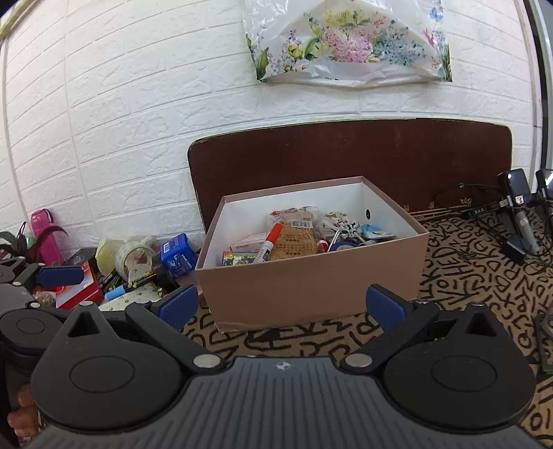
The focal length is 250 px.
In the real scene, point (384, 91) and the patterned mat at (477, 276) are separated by 42.8 cm, point to point.
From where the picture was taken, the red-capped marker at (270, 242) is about 41.0 cm away.
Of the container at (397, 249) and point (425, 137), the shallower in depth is the container at (397, 249).
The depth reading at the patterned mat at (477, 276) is 35.6 cm.
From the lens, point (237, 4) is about 39.4 cm away.
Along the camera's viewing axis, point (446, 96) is 49.3 cm out.
